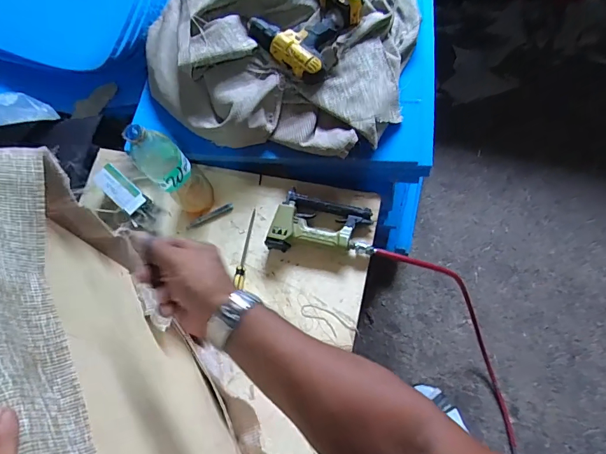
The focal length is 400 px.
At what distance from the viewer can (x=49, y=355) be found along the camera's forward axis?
0.320 meters

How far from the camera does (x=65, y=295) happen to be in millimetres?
432

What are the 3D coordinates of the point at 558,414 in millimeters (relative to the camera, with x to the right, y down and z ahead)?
(699, 512, 1061)

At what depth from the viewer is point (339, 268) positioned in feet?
2.673

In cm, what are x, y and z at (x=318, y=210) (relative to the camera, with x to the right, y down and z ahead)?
(3.4, -3.4, 84.4)

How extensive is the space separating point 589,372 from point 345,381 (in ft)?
3.594

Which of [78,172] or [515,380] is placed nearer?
[78,172]

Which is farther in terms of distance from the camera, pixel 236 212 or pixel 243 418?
pixel 236 212

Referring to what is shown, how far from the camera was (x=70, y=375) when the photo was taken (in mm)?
325

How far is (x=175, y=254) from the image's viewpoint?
0.412m

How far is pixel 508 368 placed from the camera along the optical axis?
3.701ft

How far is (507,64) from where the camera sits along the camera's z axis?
4.412 ft

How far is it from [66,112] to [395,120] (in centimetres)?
91.5

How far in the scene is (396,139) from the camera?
82.9 centimetres

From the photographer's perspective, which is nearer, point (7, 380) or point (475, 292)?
point (7, 380)

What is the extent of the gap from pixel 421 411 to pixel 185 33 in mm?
850

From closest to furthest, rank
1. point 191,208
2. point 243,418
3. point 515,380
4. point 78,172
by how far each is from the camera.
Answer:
point 243,418 < point 191,208 < point 78,172 < point 515,380

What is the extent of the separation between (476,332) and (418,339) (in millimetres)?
168

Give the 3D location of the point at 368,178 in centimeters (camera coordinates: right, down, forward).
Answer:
(14.6, -10.7, 88.3)

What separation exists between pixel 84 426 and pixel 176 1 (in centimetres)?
99.5

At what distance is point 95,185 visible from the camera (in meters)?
0.939

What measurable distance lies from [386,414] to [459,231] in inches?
41.63

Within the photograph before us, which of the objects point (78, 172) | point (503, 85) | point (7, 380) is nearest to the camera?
point (7, 380)
